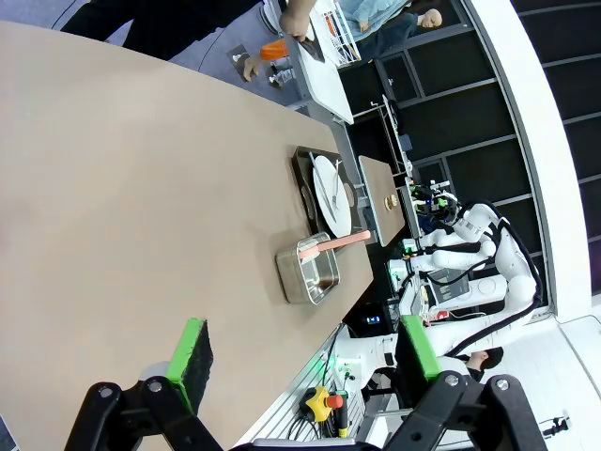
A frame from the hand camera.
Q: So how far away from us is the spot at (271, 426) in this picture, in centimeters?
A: 72.9 centimeters
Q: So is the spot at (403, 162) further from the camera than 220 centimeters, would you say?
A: Yep
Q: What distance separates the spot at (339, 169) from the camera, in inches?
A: 44.5 inches
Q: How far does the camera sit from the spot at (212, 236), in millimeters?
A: 505 millimeters
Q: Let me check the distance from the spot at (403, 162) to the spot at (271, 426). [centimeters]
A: 412.3 centimeters
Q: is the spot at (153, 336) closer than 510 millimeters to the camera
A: Yep
